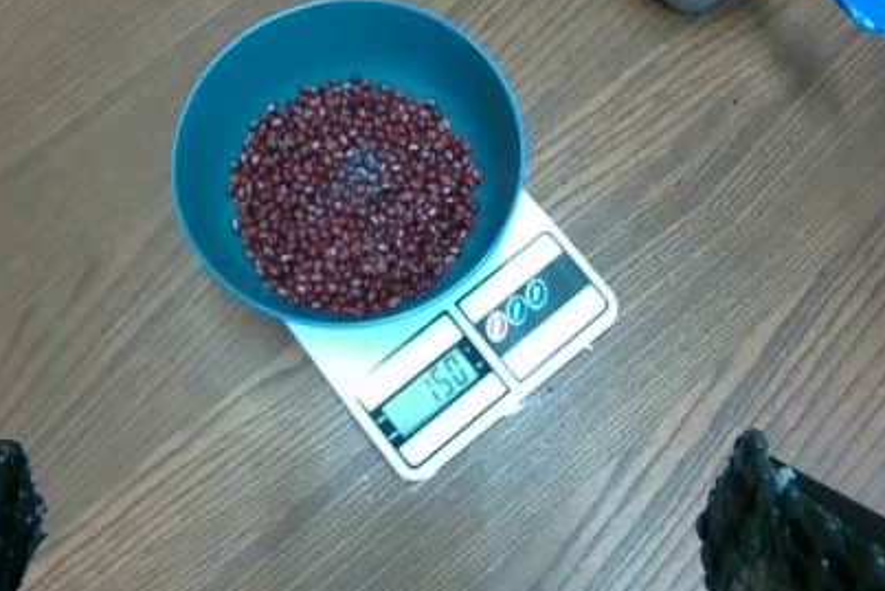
[INFO] gripper tip distance to the scale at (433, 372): 296 mm
[INFO] left or right from the jaws to the blue bowl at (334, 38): left
[INFO] forward gap from the gripper tips along the tool axis to the blue bowl: 318 mm
